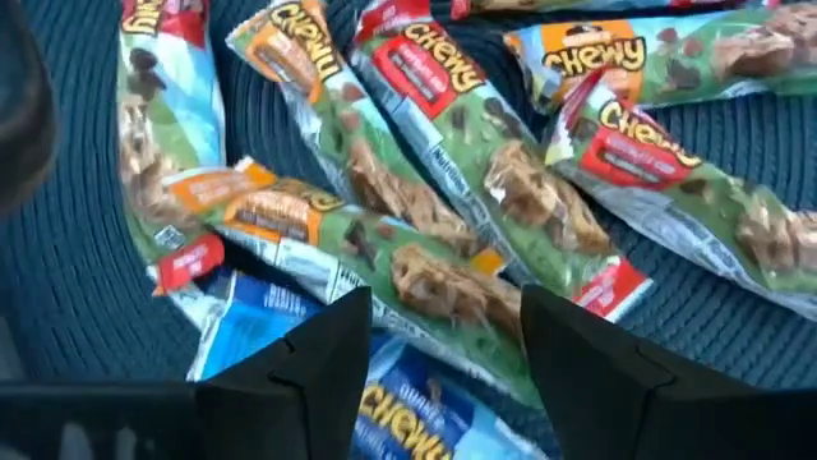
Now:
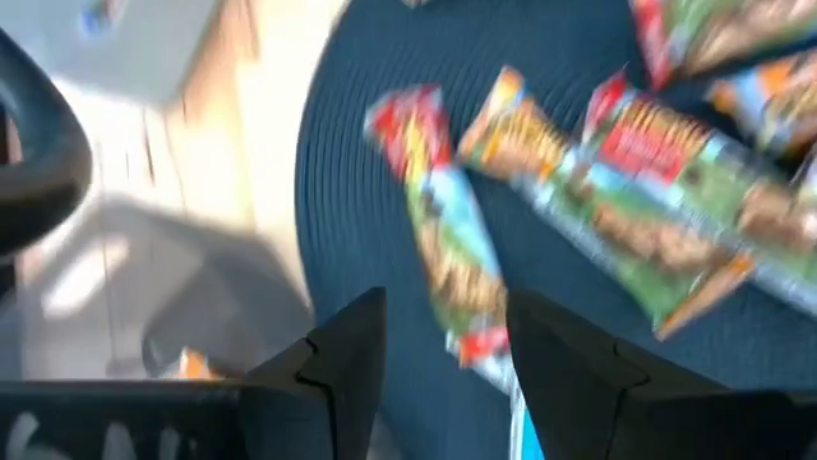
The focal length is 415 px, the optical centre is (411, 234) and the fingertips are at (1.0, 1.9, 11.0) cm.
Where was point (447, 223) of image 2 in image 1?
[170, 108]
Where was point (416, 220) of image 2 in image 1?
[121, 76]
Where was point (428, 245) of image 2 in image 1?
[129, 115]
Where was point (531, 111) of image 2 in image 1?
[312, 15]
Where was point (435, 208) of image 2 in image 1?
[154, 80]
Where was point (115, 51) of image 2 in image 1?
out of view
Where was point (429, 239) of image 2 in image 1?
[133, 109]
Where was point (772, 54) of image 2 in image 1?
[563, 14]
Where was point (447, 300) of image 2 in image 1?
[136, 197]
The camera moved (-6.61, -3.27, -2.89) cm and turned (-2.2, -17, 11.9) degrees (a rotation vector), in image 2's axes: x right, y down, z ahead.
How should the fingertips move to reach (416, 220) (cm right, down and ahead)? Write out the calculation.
Same point in image 1: (121, 76)
Lens distortion: small
With the camera's turn undone = (121, 76) rotated by (2.2, 17, -11.9) degrees = (251, 126)
Parallax in x = 251 - 416 = -165 px
Pixels from centre = 251 - 411 = -160 px
Depth = (focal length * move right - pixels from centre * move ahead) / parallax = (415 * (-6.61) - (-160) * (-2.89)) / (-165) = (-2743.15 - 462.4) / (-165) = -3205.55 / (-165) = 19.4 cm
Right of the camera = (x - centre x) * depth / focal length = (416 - 411) * 19.4 / 415 = 0.2 cm
Down from the camera = (y - centre y) * depth / focal length = (220 - 234) * 19.4 / 415 = -0.7 cm
From the fingertips = (right, down, depth) - fingertips = (0.2, -0.7, 19.4) - (1.0, 1.9, 11.0) = (-0.8, -2.6, 8.4) cm
Would the fingertips close on that exact spot? no
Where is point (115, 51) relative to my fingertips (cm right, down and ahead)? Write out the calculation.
Same point in image 1: out of view, so can't triangulate
Depth ≈ 22.6 cm
Right of the camera ≈ -16.3 cm
Down from the camera ≈ -10.1 cm
From the fingertips = (right, down, depth) - fingertips = (-16.3, -10.1, 22.6) - (1.0, 1.9, 11.0) = (-17.3, -12.0, 11.6) cm
Would the fingertips close on that exact spot? no
